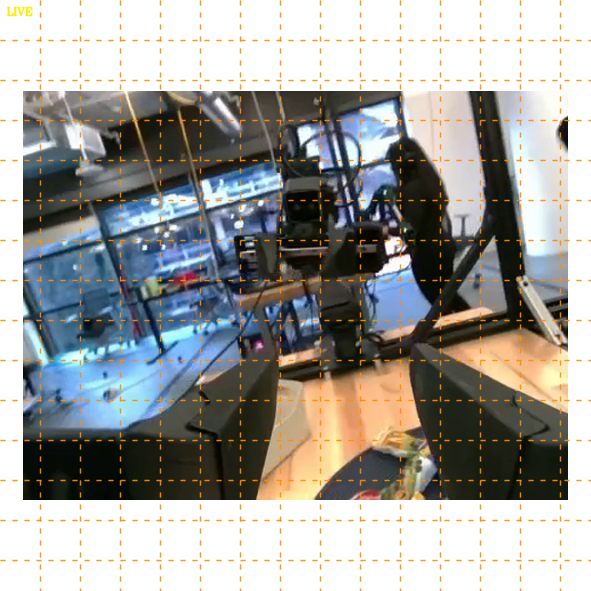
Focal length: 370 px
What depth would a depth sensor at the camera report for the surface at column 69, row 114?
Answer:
~389 cm
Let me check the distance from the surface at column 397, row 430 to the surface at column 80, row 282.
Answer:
~516 cm
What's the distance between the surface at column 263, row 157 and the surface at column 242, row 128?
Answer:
~40 cm
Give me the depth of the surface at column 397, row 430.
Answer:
~53 cm
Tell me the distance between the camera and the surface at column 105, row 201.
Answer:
~463 cm
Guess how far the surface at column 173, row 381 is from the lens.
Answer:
~354 cm
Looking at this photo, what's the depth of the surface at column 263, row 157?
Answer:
~443 cm
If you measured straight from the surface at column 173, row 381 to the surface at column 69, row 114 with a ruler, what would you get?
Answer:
~295 cm
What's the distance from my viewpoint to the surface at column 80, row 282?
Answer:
~479 cm
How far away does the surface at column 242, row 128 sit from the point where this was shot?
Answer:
~437 cm
